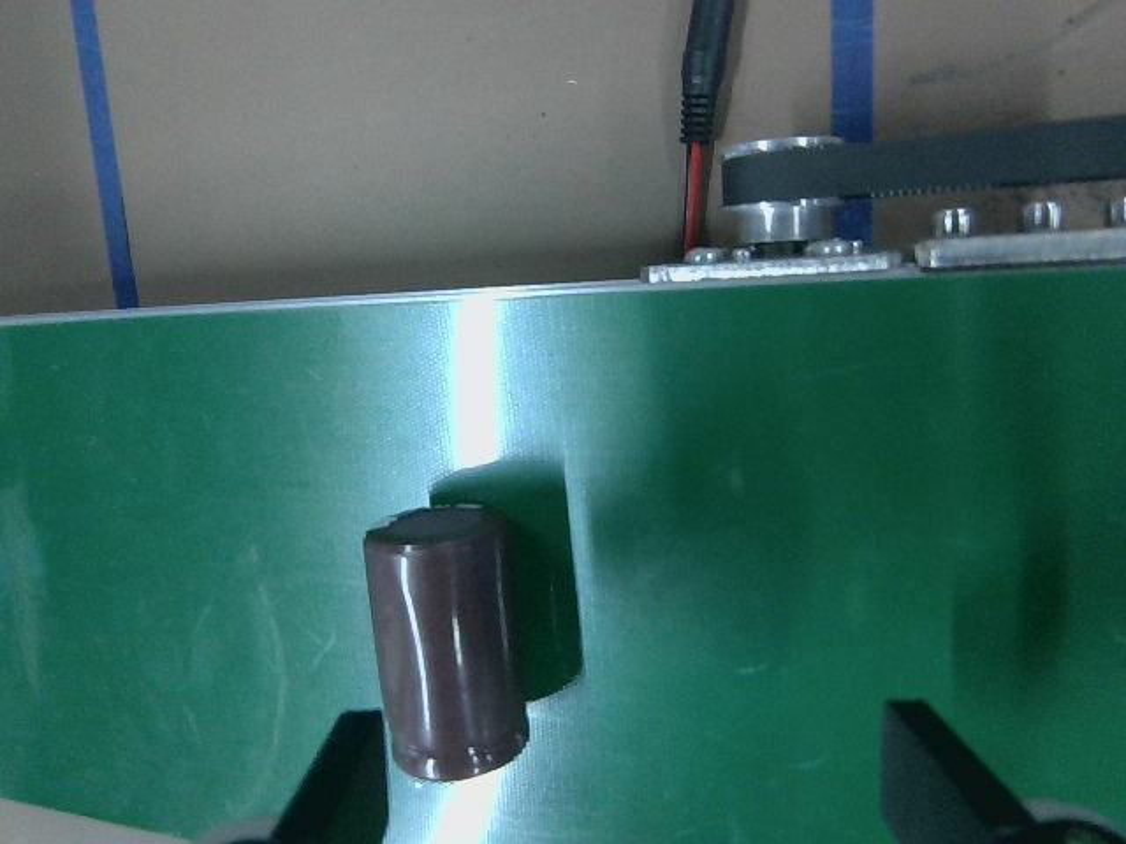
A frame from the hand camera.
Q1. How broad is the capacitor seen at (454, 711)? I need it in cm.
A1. 2.8 cm or so.

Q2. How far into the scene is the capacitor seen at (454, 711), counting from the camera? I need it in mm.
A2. It's 167 mm away.

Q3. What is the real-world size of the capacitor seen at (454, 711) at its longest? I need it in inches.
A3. That's around 2.2 in.

